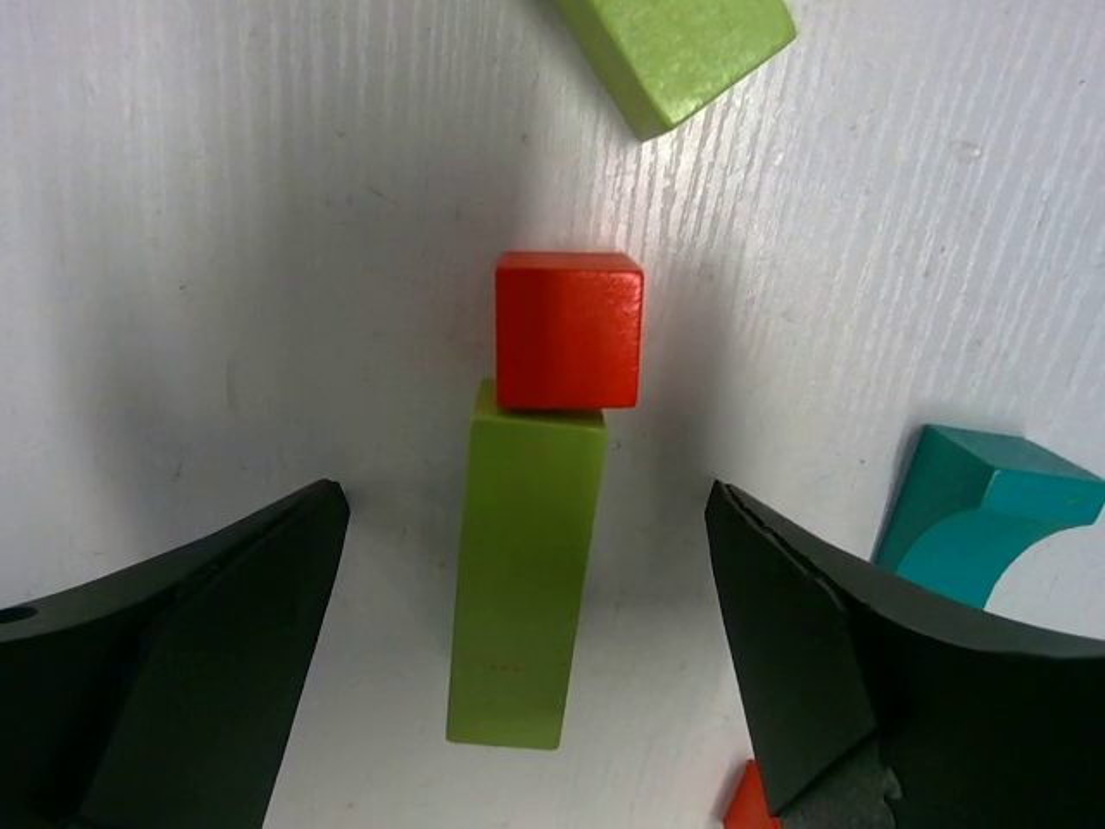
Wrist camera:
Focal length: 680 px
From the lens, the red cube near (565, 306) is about 11 cm away.
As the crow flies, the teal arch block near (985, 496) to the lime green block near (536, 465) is 9 cm.
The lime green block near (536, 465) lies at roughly 12 cm from the camera.
